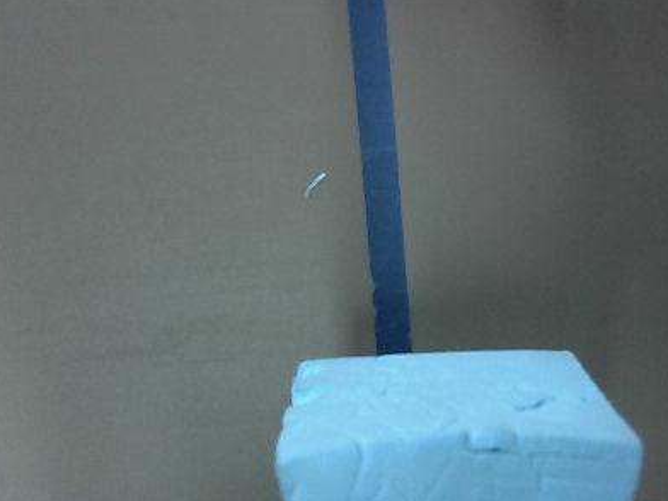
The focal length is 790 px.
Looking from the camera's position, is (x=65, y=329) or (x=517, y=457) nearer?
(x=517, y=457)

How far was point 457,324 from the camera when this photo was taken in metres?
0.231

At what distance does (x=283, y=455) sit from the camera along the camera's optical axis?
0.453ft

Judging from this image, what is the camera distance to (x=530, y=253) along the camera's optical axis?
229 mm

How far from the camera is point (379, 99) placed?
231 mm

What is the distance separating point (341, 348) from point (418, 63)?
0.086m

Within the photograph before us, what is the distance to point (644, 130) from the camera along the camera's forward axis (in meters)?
0.226

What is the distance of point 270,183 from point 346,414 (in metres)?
0.103

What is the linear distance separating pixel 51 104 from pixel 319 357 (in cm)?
10.7

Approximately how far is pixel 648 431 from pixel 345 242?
0.352ft

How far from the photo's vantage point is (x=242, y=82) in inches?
9.20

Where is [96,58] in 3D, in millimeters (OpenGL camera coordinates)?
(-68, 55, -237)

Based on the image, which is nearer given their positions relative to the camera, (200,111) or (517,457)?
(517,457)

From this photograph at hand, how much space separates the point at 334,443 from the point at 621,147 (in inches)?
5.43

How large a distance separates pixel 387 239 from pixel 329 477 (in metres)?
0.105

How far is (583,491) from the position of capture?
13.3 cm

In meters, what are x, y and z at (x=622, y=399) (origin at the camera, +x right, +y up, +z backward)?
(0.086, -0.045, -0.228)

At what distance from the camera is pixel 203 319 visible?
237 mm

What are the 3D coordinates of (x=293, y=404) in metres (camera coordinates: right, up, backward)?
(-0.008, -0.031, -0.156)

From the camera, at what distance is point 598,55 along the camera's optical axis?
0.741 feet

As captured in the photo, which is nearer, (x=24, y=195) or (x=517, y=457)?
(x=517, y=457)
